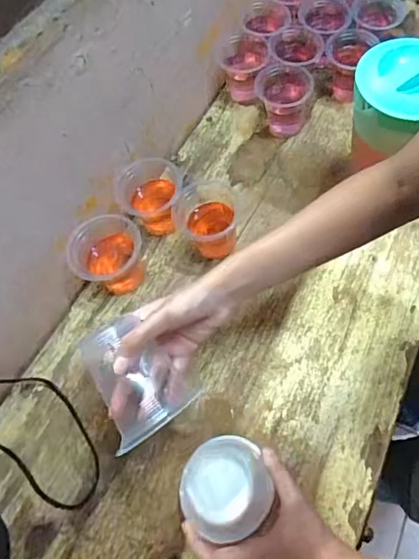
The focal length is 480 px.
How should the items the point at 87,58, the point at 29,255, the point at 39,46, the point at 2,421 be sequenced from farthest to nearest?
the point at 2,421 → the point at 29,255 → the point at 87,58 → the point at 39,46

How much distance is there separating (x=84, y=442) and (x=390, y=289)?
16.61 inches

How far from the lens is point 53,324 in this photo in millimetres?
692

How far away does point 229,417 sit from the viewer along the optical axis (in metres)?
0.613

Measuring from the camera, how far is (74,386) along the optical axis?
2.182ft

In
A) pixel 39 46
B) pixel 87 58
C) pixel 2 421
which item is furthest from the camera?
pixel 2 421

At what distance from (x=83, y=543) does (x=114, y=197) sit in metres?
0.392

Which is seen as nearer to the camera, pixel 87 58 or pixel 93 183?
pixel 87 58

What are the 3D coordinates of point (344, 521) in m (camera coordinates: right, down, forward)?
(0.151, 0.255, 0.551)

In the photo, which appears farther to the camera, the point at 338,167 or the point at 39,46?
the point at 338,167

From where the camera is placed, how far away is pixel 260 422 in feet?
1.984

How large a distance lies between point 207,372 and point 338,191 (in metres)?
0.301

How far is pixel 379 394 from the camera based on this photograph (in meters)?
0.588

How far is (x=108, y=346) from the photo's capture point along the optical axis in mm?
481

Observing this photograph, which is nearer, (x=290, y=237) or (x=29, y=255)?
(x=290, y=237)

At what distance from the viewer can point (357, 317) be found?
2.050ft

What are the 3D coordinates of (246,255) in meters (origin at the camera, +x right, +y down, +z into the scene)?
(0.038, -0.026, 0.466)

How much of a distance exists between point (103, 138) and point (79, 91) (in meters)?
0.080

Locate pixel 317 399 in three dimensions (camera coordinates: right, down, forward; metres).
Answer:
(0.136, 0.141, 0.602)

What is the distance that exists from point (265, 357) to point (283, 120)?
1.243 ft

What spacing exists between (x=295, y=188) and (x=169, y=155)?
8.21 inches

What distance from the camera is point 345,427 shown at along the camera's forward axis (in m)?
0.585

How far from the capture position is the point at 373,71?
0.472m
